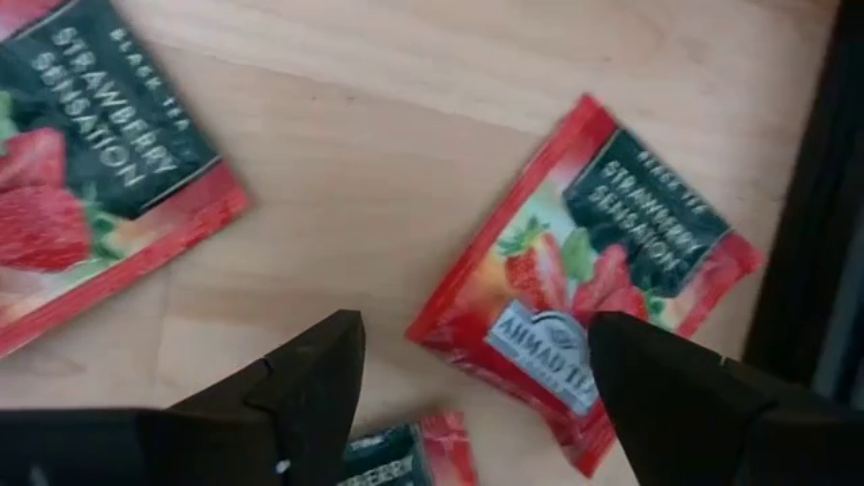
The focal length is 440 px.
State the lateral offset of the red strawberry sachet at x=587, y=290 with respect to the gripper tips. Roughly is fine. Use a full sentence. I need to move sideways to line up with the red strawberry sachet at x=587, y=290, and the move is 0.03 meters right.
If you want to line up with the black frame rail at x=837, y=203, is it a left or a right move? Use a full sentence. In this image, the black frame rail at x=837, y=203 sits on the gripper's right.
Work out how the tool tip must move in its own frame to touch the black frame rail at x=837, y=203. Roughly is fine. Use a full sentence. Measured from the fingertips in gripper coordinates, the black frame rail at x=837, y=203 lies 0.09 meters right, 0.03 meters up and 0.01 meters forward.
